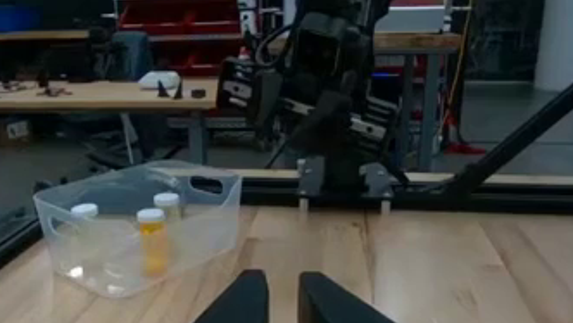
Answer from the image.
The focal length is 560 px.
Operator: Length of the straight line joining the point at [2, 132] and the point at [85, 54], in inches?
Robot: 77 inches.
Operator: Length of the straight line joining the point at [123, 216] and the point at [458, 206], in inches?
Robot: 17 inches.
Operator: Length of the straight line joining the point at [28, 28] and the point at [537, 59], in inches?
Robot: 166 inches.
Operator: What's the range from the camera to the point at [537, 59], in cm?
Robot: 501 centimeters.
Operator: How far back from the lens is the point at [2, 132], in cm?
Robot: 467 centimeters.
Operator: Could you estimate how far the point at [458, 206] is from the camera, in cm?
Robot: 75 centimeters.
